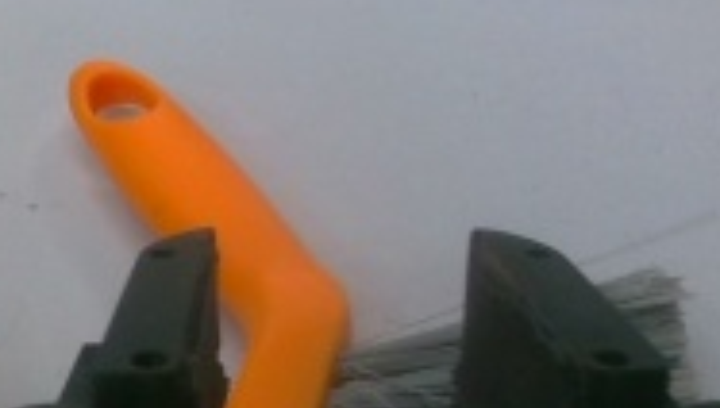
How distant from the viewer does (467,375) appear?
3.86 inches

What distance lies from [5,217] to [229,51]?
0.082m

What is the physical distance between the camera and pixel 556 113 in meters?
0.215

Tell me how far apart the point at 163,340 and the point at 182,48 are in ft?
0.587

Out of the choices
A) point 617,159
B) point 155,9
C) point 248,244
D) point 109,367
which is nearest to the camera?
point 109,367

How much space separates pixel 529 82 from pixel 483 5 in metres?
0.040

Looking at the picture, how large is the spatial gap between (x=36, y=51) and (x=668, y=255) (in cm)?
18.1

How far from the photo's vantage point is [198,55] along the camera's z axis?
0.239m

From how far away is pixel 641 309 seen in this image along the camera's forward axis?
0.543ft

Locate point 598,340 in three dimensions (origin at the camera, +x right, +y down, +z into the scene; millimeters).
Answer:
(21, 12, 78)

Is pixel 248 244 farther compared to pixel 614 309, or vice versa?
pixel 248 244

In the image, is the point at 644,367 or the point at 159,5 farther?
the point at 159,5

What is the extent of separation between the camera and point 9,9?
26.3cm

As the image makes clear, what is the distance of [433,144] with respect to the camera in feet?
0.682

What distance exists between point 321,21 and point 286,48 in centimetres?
1.7

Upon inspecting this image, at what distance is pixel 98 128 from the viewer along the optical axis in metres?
0.195

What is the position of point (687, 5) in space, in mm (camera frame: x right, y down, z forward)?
(92, -56, 251)

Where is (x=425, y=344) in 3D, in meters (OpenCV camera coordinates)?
(0.012, 0.026, 0.157)

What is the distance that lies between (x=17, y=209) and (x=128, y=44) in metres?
0.073

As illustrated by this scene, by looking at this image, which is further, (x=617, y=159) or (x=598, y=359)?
(x=617, y=159)

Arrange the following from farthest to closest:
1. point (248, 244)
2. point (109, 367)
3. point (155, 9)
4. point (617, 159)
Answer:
1. point (155, 9)
2. point (617, 159)
3. point (248, 244)
4. point (109, 367)

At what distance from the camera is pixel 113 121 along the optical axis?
0.200m

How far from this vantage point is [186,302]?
86 millimetres
